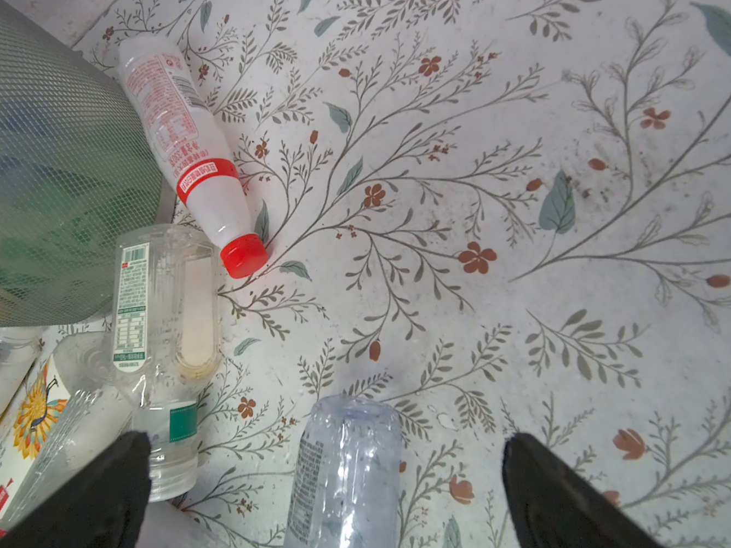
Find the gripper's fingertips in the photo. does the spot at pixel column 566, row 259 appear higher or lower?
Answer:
The spot at pixel column 566, row 259 is higher in the photo.
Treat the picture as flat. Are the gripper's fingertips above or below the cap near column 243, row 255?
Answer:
The gripper's fingertips appear below the cap near column 243, row 255 in the picture.
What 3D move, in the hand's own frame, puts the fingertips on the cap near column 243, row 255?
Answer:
It's 5.6 cm left, 3.1 cm down and 15.9 cm forward.
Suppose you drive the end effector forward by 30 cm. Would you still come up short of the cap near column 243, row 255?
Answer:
No.
